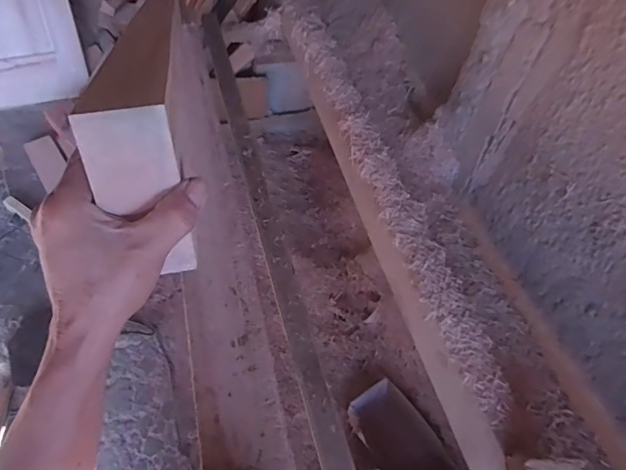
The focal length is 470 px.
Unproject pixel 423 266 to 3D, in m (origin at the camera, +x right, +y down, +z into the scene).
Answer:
(0.207, 0.063, 0.933)

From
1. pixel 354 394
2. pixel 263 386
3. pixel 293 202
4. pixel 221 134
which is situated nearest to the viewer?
pixel 263 386

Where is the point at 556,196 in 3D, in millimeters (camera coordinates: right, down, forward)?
(445, -69, 940)

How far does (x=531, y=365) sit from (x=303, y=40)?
1.047 meters

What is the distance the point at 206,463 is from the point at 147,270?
0.513 meters

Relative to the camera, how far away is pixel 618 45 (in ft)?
2.547

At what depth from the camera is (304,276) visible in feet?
5.499

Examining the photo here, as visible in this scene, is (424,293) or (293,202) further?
(293,202)

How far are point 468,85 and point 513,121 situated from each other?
0.141 metres

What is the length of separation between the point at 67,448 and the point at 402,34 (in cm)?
140.5

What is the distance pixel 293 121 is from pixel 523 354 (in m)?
1.466

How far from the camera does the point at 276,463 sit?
0.692 metres

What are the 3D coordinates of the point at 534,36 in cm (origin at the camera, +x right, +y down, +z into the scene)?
(39.7, -36.1, 92.8)

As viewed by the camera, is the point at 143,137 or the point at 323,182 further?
the point at 323,182

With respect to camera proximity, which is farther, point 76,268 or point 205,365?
point 205,365

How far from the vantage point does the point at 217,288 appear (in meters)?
0.873

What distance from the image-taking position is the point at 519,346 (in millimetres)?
921

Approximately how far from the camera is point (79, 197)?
0.283 metres

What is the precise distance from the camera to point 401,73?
1387 mm

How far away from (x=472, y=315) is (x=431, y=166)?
45.9cm

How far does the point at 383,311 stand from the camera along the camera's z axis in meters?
1.571

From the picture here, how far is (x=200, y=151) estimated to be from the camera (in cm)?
109.3

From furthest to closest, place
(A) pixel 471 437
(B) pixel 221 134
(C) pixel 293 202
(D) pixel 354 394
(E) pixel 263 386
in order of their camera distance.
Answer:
(C) pixel 293 202 → (D) pixel 354 394 → (B) pixel 221 134 → (A) pixel 471 437 → (E) pixel 263 386
